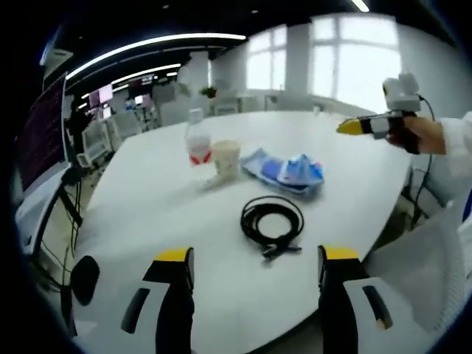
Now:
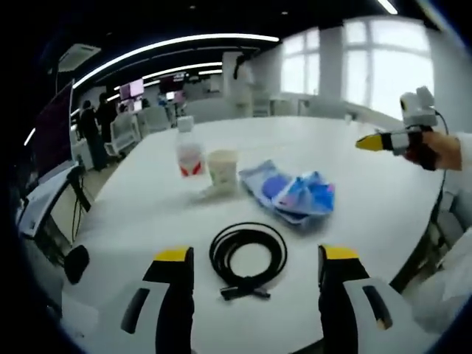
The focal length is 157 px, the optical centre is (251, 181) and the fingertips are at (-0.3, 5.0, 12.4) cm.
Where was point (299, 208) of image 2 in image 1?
[301, 180]
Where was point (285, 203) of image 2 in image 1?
[289, 177]
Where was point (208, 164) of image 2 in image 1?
[214, 153]
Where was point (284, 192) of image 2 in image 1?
[283, 171]
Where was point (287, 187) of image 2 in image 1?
[284, 168]
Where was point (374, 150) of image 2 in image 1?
[354, 134]
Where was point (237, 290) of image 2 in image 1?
[276, 249]
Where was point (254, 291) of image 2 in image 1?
[288, 247]
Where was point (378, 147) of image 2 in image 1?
[358, 132]
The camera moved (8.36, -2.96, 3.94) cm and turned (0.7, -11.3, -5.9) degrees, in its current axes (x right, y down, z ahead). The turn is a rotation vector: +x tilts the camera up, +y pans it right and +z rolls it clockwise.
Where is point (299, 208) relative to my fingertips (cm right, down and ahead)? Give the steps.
In image 1: (301, 180)
Lens distortion: small
With the camera's turn undone = (301, 180) rotated by (-0.7, 11.3, 5.9) degrees = (338, 189)
Parallax in x = 338 - 299 = 39 px
Pixels from centre = 338 - 251 = 87 px
Depth = (focal length * move right - pixels from centre * move ahead) / parallax = (157 * 8.36 - 87 * 3.94) / 39 = (1312.52 - 342.78) / 39 = 969.74 / 39 = 24.9 cm
Right of the camera: about 7.9 cm
Down from the camera: about 4.5 cm
Offset = (right, down, depth) - fingertips = (7.9, 4.5, 24.9) - (-0.3, 5.0, 12.4) = (8.2, -0.5, 12.5) cm
Between the fingers? no
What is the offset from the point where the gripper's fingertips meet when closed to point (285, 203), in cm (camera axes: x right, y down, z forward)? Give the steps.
In image 1: (289, 177)
Lens distortion: small
With the camera's turn undone = (289, 177) rotated by (-0.7, 11.3, 5.9) degrees = (324, 185)
Parallax in x = 324 - 285 = 39 px
Pixels from centre = 324 - 251 = 73 px
Depth = (focal length * move right - pixels from centre * move ahead) / parallax = (157 * 8.36 - 73 * 3.94) / 39 = (1312.52 - 287.62) / 39 = 1024.9 / 39 = 26.3 cm
Right of the camera: about 5.9 cm
Down from the camera: about 3.6 cm
Offset = (right, down, depth) - fingertips = (5.9, 3.6, 26.3) - (-0.3, 5.0, 12.4) = (6.2, -1.4, 13.9) cm
Between the fingers? no
